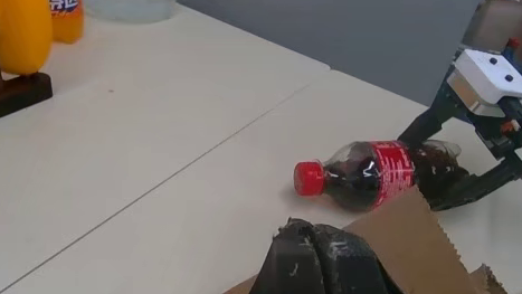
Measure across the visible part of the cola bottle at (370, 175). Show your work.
Real span ≈ 14.5 cm
Opposite edges: (294, 179), (467, 172)
Span in the image = √((467 − 294)² + (179 − 172)²) = 173 px
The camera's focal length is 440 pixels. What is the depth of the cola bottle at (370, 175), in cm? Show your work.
Depth = focal length × real span ÷ span in the image = 440 × 14.5 ÷ 173 = 36.9 cm
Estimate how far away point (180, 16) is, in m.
0.727
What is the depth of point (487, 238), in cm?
41.1
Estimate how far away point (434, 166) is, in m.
0.365
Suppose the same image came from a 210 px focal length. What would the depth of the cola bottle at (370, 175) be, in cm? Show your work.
Depth = focal length × real span ÷ span in the image = 210 × 14.5 ÷ 173 = 17.6 cm
